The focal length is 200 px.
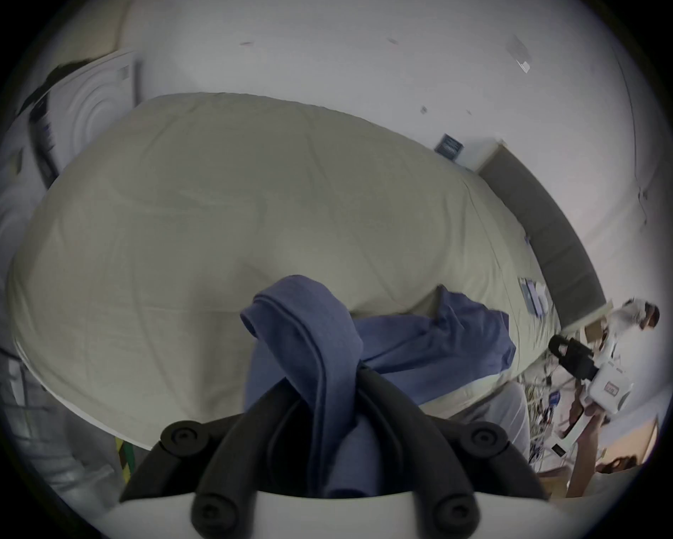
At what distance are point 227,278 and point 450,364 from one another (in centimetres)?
34.6

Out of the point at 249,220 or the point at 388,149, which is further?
the point at 388,149

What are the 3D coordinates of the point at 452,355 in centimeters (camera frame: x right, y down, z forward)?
(18.3, 13.5, 26.7)

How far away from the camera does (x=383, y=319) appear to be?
260 mm

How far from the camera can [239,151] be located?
1.254 ft

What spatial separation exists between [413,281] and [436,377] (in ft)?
0.56

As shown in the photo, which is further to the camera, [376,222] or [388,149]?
[388,149]

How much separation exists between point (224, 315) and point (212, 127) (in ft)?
1.81

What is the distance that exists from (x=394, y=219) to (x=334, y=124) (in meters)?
0.51

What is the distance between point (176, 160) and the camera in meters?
0.31

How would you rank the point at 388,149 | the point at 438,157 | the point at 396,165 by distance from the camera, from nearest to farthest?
the point at 396,165 < the point at 388,149 < the point at 438,157

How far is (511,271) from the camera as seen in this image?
0.54 meters

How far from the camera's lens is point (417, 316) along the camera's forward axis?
0.921 ft

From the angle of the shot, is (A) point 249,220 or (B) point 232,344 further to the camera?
(A) point 249,220

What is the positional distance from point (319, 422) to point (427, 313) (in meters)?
0.30

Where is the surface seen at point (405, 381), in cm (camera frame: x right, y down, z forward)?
(8.9, 14.5, 22.6)

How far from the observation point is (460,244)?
0.47 metres

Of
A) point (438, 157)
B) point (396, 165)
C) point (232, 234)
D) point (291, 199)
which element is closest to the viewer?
point (232, 234)

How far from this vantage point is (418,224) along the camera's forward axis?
44.2 centimetres

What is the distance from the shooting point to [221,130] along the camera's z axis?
41.4 centimetres

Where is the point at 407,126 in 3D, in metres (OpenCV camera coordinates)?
(0.406, -0.812, 0.910)

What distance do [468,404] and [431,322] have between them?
177 mm

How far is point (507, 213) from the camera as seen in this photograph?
80.1 cm
